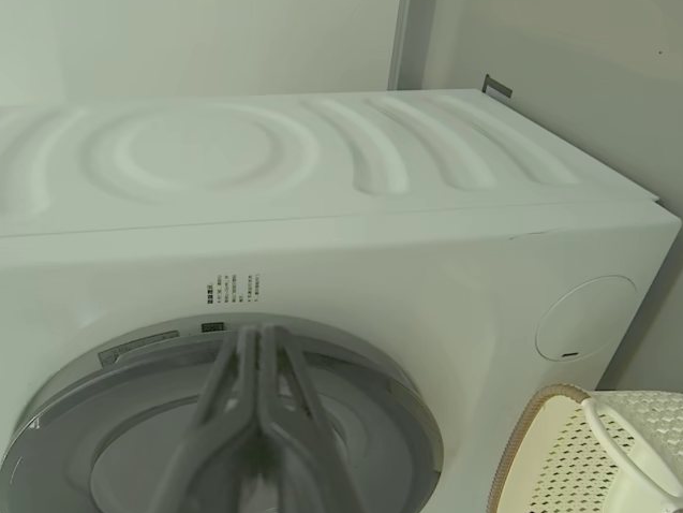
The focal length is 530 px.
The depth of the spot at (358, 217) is 18.1 inches.
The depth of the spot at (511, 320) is 21.8 inches.
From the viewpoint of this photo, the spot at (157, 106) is 24.3 inches away.
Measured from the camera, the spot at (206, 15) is 35.9 inches away.
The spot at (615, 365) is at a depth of 26.3 inches.
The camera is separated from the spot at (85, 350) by 17.0 inches.
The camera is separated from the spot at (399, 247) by 18.2 inches.
